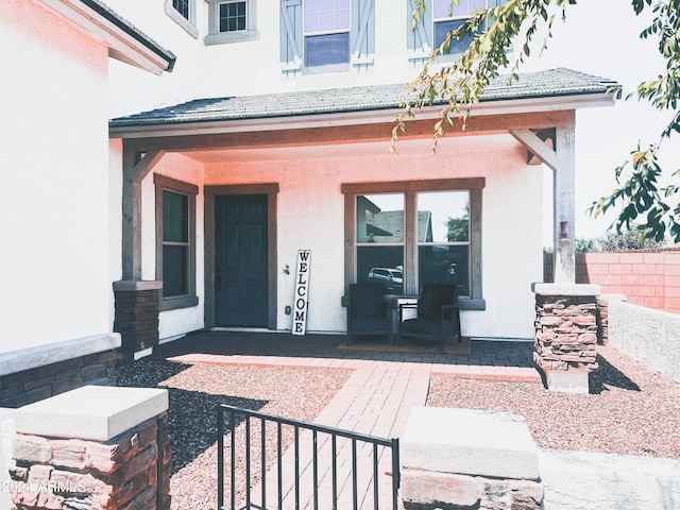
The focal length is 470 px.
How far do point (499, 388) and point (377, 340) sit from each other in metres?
2.70

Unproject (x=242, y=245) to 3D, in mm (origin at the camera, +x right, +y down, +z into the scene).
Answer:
(-1755, -163, 8445)

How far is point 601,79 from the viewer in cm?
541

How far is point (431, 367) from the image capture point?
18.5ft

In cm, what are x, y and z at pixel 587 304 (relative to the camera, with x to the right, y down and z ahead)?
(250, 50, 473)

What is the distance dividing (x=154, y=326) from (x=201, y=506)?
4.37 m

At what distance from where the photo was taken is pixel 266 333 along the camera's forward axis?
8.17 meters

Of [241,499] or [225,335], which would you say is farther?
[225,335]

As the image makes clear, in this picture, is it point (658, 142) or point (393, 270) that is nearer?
point (658, 142)

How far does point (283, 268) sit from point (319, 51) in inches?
154

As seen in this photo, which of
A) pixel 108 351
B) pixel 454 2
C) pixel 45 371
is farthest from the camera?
pixel 108 351

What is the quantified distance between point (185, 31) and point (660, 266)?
29.6 ft

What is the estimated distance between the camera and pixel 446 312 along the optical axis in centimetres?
696

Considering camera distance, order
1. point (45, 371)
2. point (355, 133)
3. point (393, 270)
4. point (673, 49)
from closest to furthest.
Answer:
point (673, 49) < point (45, 371) < point (355, 133) < point (393, 270)

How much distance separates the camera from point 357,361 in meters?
5.97

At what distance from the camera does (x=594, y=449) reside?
3.36 meters

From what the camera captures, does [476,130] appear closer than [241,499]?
No

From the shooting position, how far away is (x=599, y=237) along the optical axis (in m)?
20.0

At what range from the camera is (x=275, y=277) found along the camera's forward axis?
8.23 metres

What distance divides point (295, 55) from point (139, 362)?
5753 millimetres

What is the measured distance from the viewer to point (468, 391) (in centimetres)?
476

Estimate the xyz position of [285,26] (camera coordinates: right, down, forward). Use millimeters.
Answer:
(-984, -4118, 8414)

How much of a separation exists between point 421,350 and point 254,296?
10.7 ft
